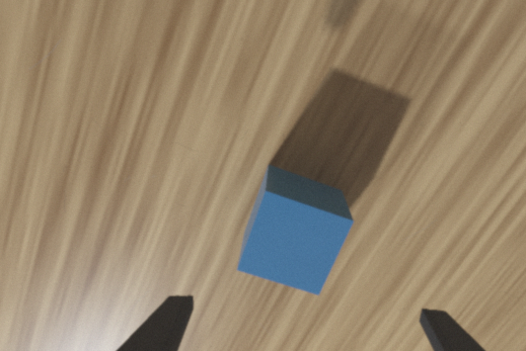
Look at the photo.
lateral correction for pixel 354,328 = right
the block near 294,230 distance along gripper axis = 33 mm
gripper-frame vertical shift to the block near 294,230 = up 11 mm
pixel 354,328 height off gripper centerline, wrist view = down 58 mm
pixel 354,328 approach depth from the gripper tips = 70 mm
